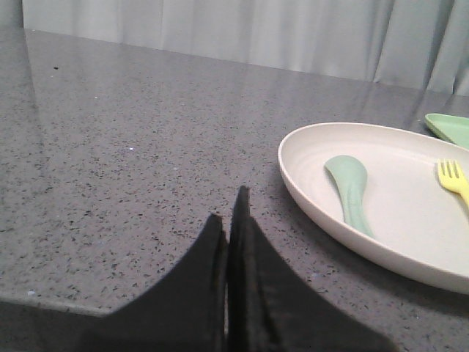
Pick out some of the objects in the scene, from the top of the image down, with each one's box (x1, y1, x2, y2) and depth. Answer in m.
- green tray: [425, 113, 469, 149], 0.510 m
- white plate: [278, 122, 469, 294], 0.272 m
- green plastic spoon: [325, 155, 373, 237], 0.310 m
- yellow plastic fork: [437, 160, 469, 209], 0.338 m

